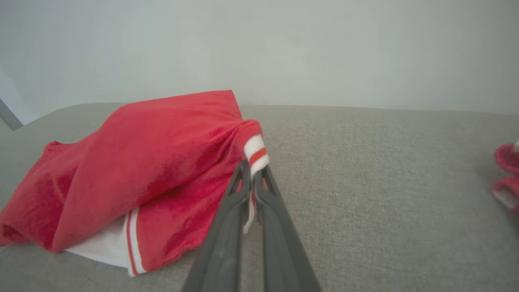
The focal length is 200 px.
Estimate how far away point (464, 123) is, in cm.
24.5
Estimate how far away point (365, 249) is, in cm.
13.2
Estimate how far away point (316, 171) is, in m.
0.190
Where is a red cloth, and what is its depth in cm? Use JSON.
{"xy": [152, 164], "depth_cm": 11.6}
